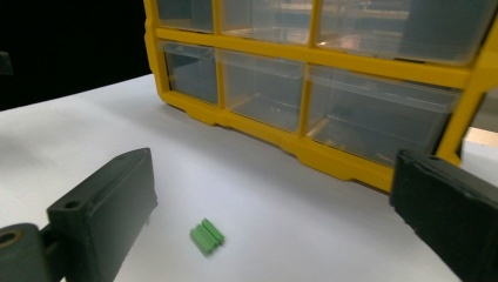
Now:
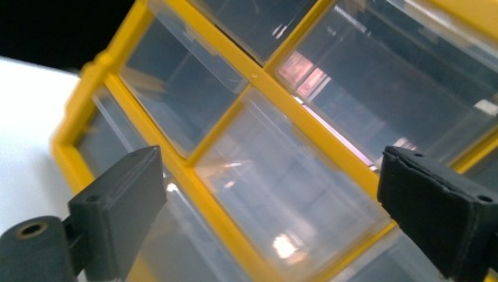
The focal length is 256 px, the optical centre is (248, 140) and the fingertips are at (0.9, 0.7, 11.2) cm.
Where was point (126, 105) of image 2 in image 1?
[186, 37]
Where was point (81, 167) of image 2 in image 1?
[189, 99]
